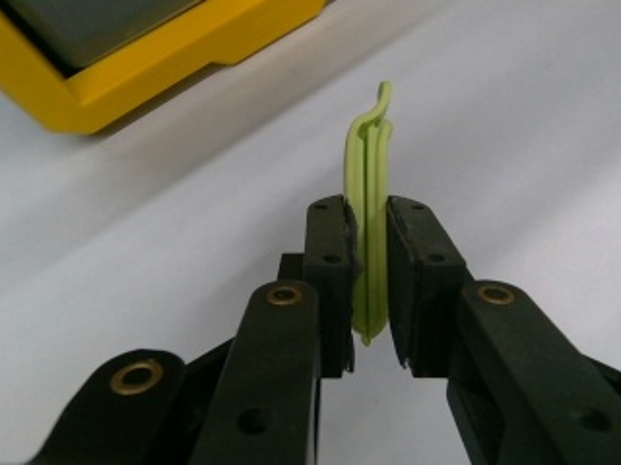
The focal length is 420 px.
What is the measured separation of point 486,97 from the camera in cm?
17.4

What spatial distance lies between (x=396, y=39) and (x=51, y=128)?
149 millimetres

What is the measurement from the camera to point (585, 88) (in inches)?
6.73

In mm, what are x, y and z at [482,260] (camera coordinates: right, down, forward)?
(62, 10, 149)

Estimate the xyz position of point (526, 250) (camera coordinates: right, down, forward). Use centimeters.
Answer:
(7.9, 0.7, 14.8)

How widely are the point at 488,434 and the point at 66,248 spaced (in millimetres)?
163

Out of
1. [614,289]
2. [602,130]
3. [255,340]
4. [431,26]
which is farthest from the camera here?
[431,26]

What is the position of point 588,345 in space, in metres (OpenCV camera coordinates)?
(0.093, 0.038, 0.134)

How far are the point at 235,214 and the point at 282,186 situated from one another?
0.021 meters

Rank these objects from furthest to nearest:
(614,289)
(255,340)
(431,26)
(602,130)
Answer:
(431,26)
(602,130)
(614,289)
(255,340)

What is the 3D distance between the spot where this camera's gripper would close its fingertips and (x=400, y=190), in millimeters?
58

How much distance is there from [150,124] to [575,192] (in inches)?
6.96

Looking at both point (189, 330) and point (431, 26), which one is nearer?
point (189, 330)

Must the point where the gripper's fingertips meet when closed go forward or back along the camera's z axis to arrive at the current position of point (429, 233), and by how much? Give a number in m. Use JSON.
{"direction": "back", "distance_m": 0.023}

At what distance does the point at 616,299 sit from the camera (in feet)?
0.453

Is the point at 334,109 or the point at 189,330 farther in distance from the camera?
the point at 334,109

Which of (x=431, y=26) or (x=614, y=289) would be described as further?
(x=431, y=26)

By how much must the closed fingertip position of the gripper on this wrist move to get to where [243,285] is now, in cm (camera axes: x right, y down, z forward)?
(-4.1, 1.7, 4.5)

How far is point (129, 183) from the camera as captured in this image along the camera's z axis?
177mm

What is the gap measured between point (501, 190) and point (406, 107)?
53 millimetres

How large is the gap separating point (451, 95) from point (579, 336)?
10.7 centimetres

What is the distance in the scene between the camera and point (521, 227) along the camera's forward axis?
0.151 meters

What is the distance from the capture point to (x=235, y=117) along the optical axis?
0.605 feet

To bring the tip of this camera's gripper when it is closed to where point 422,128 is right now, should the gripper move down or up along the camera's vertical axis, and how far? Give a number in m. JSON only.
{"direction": "up", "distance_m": 0.045}

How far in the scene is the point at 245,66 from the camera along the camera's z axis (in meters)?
0.195

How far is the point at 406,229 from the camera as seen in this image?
8.9 centimetres

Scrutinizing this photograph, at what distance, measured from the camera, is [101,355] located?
15.2 centimetres
